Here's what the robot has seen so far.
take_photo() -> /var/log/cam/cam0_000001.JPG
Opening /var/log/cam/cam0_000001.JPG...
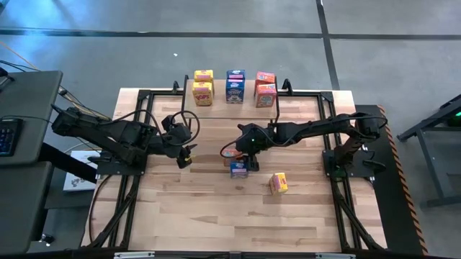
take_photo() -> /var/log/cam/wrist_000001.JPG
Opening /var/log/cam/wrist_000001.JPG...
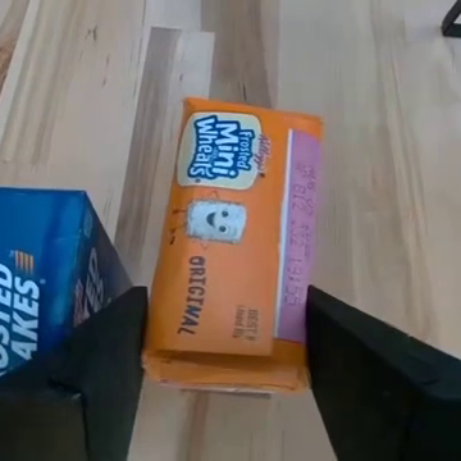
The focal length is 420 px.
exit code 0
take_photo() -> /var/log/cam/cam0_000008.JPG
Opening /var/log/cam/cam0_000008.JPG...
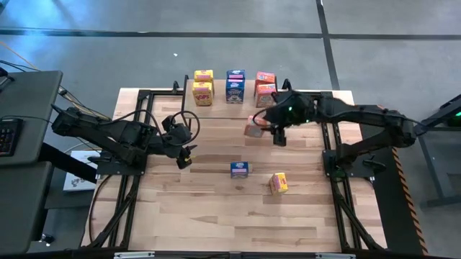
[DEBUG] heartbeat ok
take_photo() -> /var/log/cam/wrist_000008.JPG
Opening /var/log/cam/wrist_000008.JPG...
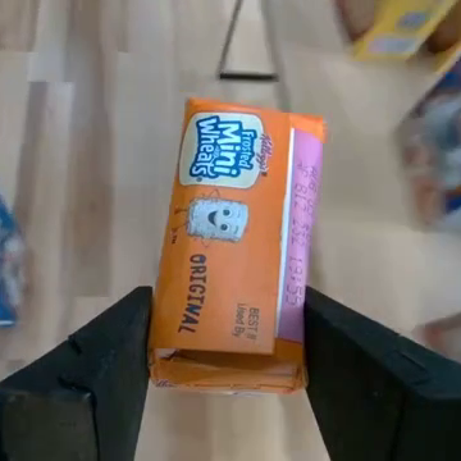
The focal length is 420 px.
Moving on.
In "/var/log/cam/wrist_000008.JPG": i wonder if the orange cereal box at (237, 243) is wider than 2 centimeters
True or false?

True.

